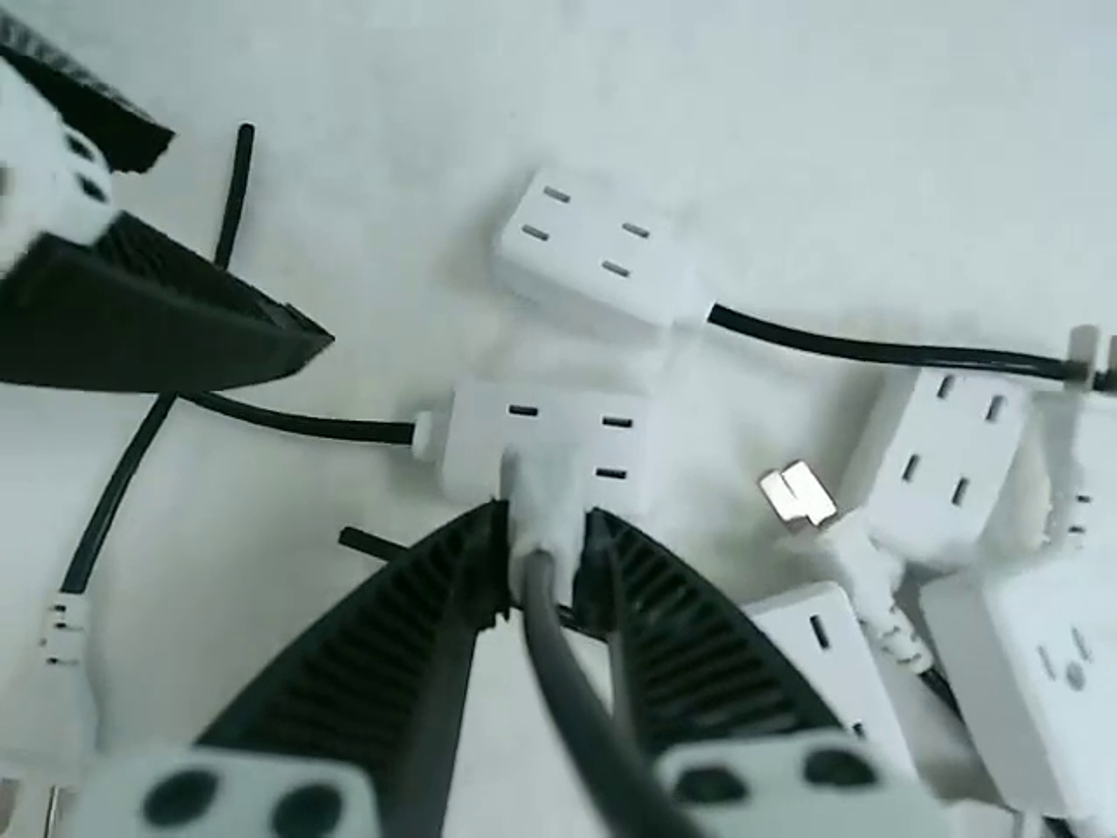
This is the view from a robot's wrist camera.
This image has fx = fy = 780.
Tapping the white outlet block @ [939, 440] on its right side as the camera sees it: will that move the white outlet block @ [939, 440] away from the white plug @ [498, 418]? Answer: no
A speaker who always confuses left and right asks for 'the left one' of the white outlet block @ [939, 440] and the white plug in this picture. Which do they actually want, the white outlet block @ [939, 440] or the white plug? Answer: the white outlet block
